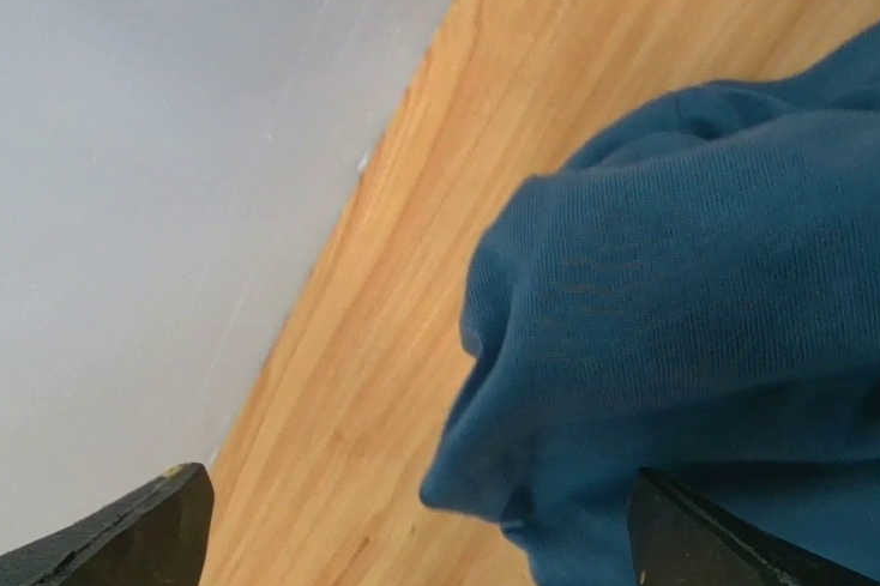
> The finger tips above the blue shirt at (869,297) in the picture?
No.
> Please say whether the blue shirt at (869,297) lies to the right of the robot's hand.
yes
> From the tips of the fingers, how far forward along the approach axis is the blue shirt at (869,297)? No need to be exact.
13 millimetres forward.
